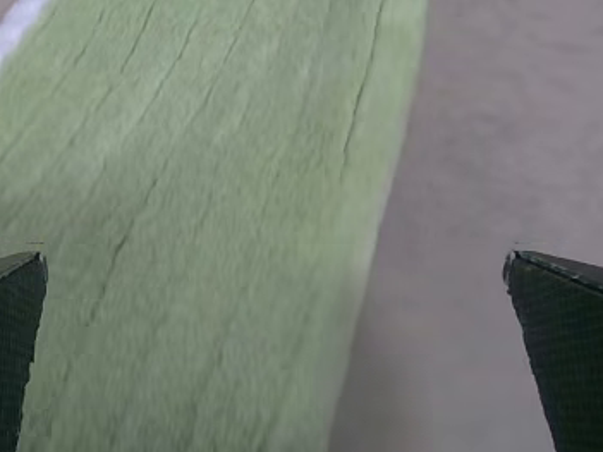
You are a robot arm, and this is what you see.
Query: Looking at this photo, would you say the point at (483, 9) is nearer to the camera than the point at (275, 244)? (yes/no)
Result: no
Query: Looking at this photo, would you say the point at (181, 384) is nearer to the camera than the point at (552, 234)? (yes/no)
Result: yes
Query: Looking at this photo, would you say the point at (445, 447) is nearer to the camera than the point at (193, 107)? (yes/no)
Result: yes
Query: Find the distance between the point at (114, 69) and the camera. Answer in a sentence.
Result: Relative to the camera, the point at (114, 69) sits at a depth of 0.174 m.
